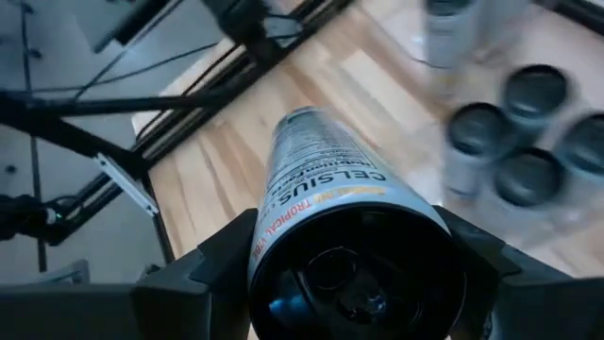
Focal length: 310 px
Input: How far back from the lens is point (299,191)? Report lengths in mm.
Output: 77 millimeters
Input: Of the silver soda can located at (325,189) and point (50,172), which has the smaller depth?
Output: the silver soda can located at (325,189)
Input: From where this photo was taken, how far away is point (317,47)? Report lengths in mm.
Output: 608 millimeters
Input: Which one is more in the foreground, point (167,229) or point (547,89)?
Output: point (547,89)
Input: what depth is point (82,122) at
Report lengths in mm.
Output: 546 millimeters
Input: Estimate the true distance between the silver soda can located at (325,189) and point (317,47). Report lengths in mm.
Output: 592 millimeters
